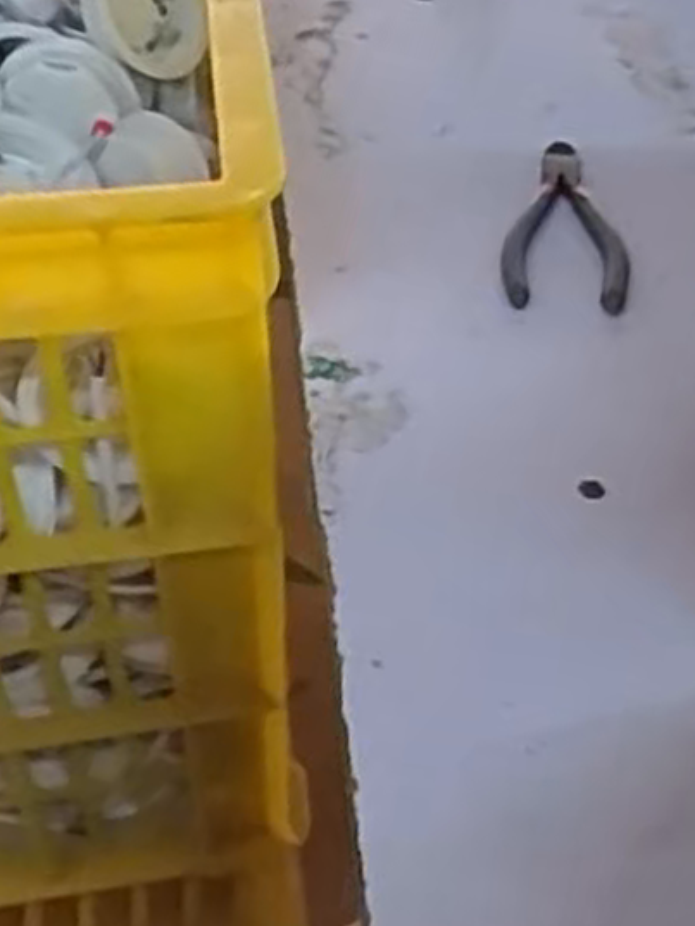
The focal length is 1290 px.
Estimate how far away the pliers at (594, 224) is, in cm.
55.5
